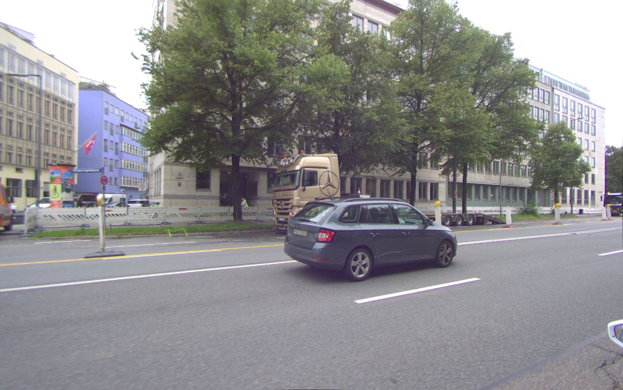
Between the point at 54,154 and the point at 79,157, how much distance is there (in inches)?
374

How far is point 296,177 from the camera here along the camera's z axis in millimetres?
16970

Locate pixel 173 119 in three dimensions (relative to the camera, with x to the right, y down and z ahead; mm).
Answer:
(-7000, -3729, 15936)

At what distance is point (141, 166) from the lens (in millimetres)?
61762

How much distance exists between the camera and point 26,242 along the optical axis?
11206 mm

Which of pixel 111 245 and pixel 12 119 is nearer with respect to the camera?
pixel 111 245

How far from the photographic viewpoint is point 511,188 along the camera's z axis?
4834 cm

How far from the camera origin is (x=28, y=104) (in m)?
36.4

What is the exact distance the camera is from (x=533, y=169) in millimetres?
43414

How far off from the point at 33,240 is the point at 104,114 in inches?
1868

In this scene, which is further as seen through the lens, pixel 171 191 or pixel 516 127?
pixel 516 127

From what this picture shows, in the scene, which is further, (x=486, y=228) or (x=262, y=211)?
(x=262, y=211)

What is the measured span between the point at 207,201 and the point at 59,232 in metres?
11.3

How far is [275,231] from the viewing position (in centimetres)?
496

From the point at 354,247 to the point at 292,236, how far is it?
4.02 feet

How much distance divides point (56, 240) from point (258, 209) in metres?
14.0

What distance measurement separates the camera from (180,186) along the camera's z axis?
2337cm

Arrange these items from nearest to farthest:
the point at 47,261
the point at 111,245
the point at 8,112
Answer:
the point at 47,261 < the point at 111,245 < the point at 8,112

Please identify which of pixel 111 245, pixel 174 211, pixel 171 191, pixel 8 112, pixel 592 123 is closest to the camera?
pixel 111 245

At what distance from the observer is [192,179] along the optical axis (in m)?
23.8

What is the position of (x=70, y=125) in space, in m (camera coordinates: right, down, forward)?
(-32.85, -9.26, 43.19)

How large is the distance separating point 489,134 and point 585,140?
53.3m

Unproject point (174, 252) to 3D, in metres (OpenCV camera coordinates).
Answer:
(-3.75, 1.43, 8.62)
